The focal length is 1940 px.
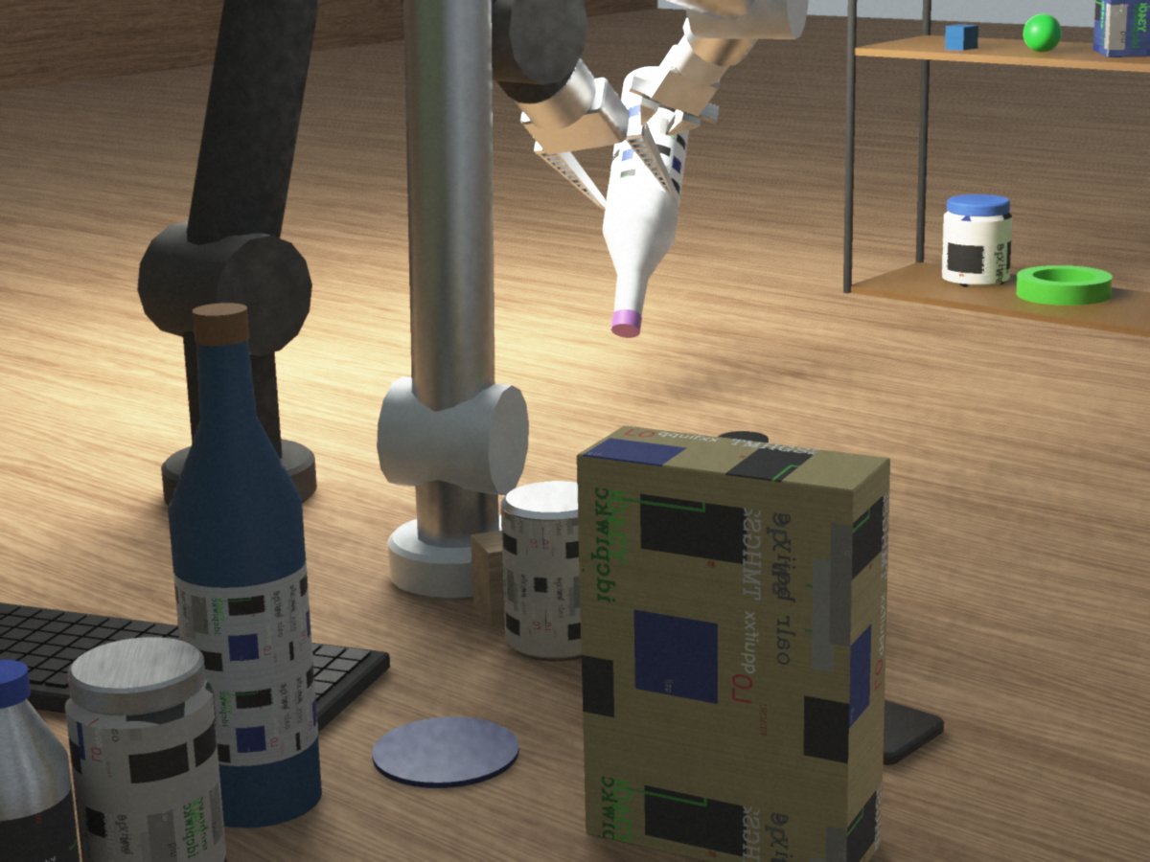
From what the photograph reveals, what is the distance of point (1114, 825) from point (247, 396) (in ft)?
1.801

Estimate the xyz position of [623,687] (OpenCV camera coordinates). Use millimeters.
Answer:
(27, 142, 1071)

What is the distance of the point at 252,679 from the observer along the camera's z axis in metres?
1.101

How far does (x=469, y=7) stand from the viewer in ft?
4.513

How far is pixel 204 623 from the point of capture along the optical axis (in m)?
1.093

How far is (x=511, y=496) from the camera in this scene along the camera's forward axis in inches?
53.05

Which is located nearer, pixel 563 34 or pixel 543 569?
pixel 543 569

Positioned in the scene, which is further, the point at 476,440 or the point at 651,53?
the point at 651,53

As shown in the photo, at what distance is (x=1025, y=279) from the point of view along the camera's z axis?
7.594 feet

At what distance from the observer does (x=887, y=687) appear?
1.292 metres

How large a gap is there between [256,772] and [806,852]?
319mm

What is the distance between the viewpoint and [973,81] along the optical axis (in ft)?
14.522

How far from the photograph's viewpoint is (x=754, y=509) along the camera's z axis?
100.3 cm

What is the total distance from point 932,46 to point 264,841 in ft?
4.991

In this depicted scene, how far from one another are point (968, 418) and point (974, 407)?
38 mm

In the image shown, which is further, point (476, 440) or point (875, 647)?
point (476, 440)

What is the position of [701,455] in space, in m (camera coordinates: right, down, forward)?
(0.068, 0.013, 1.036)
